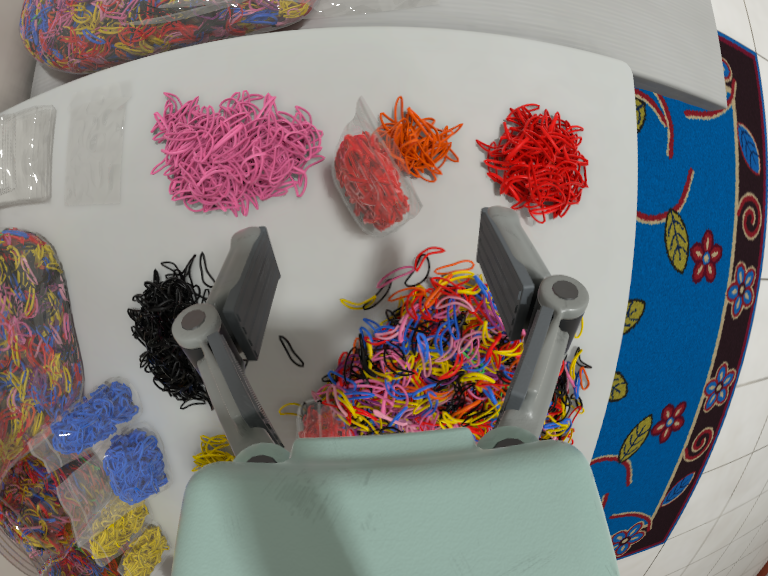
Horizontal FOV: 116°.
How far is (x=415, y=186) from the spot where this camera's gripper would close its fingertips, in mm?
124

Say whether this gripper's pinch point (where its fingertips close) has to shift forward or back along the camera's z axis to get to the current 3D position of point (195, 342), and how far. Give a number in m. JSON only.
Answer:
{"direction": "back", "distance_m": 0.043}

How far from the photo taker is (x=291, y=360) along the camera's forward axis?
0.880 feet

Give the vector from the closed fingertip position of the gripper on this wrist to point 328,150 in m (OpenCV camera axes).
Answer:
(-0.034, -0.078, 0.102)

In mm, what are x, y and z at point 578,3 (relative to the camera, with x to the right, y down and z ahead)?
(183, -268, 252)

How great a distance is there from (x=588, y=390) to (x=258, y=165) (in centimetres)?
30.7

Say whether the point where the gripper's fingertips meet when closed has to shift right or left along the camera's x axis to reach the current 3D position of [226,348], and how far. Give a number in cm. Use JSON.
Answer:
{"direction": "left", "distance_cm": 3.9}

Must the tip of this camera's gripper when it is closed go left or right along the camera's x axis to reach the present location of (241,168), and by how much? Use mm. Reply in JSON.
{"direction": "left", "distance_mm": 86}

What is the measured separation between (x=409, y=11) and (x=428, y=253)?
0.687 feet

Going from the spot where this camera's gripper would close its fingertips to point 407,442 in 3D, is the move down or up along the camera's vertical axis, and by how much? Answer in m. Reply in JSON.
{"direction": "down", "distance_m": 0.039}

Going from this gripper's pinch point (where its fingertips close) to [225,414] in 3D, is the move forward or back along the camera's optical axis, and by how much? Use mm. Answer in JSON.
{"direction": "back", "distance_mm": 53}

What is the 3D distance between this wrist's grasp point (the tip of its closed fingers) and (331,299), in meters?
0.131

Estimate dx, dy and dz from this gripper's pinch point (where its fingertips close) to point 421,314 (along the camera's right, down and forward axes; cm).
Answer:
(2.9, 3.1, 12.2)

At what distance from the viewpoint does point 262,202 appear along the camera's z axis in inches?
9.65

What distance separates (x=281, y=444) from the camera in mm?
91

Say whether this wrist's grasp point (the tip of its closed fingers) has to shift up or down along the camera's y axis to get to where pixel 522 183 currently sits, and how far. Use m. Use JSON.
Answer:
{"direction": "up", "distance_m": 0.056}

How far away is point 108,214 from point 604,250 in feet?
1.281

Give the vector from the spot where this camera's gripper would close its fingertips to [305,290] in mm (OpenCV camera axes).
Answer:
(-52, 15, 123)

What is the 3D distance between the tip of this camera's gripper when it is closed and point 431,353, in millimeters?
129

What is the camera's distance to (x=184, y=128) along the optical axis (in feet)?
0.712
